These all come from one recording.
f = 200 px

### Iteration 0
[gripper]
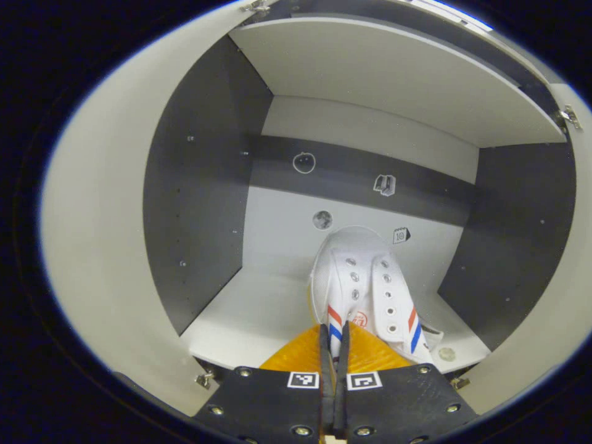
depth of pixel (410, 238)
32.8 centimeters
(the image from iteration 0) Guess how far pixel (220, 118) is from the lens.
20.8 centimeters

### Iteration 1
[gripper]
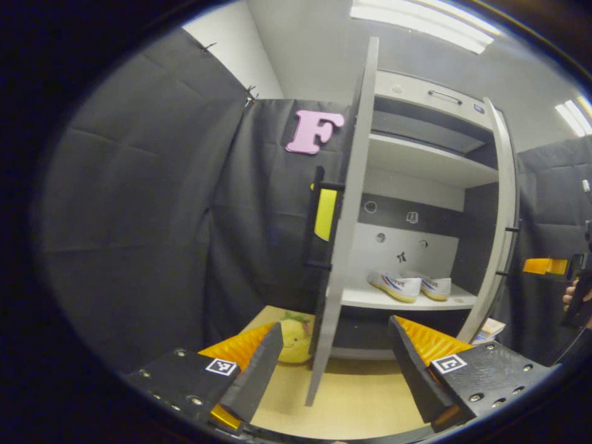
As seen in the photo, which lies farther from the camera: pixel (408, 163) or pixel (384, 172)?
pixel (384, 172)
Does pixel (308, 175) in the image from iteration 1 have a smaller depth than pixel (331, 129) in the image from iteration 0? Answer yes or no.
no
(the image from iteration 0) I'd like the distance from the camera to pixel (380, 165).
30.0 centimeters
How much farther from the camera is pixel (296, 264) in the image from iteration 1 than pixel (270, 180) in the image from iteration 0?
68.1 centimeters
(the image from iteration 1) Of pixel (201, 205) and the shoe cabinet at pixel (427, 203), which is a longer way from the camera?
pixel (201, 205)
